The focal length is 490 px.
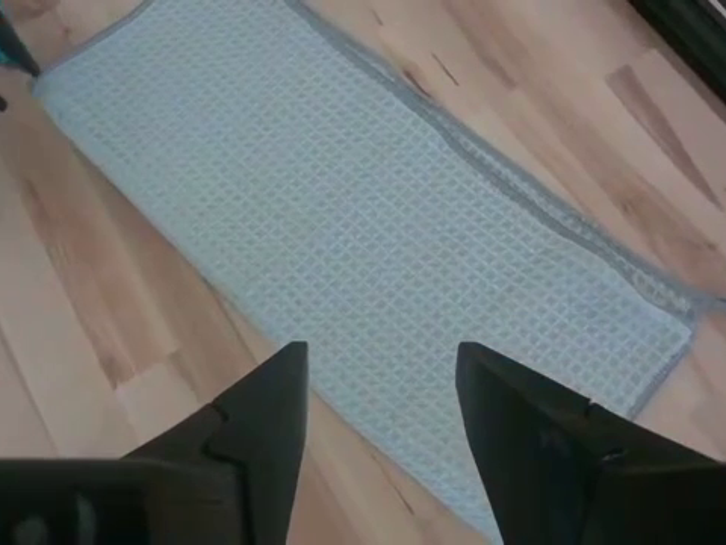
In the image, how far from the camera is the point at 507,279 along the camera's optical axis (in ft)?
0.930

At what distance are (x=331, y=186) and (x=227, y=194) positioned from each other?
0.065 meters

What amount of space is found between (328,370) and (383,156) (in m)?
0.134

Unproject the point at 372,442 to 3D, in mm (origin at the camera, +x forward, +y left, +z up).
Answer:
(263, -5, -92)

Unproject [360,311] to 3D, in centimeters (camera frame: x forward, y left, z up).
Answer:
(28.3, 0.2, -2.2)

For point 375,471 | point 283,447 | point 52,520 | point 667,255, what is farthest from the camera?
point 667,255

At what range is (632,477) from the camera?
2.12 inches

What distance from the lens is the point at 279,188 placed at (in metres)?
0.301

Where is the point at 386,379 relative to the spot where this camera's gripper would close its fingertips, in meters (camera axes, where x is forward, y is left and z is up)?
(0.161, -0.008, -0.039)

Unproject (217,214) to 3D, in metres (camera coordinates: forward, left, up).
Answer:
(0.298, 0.090, 0.036)

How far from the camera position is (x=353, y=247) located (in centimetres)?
29.2

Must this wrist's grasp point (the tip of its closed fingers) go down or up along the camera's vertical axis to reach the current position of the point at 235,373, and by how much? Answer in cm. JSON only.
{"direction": "down", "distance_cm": 3.8}

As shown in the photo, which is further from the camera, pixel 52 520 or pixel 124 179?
pixel 124 179

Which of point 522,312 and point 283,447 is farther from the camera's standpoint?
point 522,312

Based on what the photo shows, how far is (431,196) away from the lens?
29.9cm

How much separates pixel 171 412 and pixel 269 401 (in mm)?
228

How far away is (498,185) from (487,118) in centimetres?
4.5

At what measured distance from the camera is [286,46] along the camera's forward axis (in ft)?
1.061

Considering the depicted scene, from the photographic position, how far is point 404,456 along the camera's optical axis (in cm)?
26.1

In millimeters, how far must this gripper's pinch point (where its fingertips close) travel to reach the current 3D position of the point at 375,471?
178

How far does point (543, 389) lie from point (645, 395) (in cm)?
23.4

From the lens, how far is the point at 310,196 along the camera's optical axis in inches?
11.82

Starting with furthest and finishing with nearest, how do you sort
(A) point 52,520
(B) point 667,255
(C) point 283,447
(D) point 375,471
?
(B) point 667,255 > (D) point 375,471 > (C) point 283,447 > (A) point 52,520

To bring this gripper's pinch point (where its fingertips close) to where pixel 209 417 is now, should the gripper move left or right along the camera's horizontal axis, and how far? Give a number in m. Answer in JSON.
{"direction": "left", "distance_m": 0.026}

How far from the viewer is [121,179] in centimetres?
30.4

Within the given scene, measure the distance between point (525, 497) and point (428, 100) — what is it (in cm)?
27.8

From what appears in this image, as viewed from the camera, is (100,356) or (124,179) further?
(124,179)
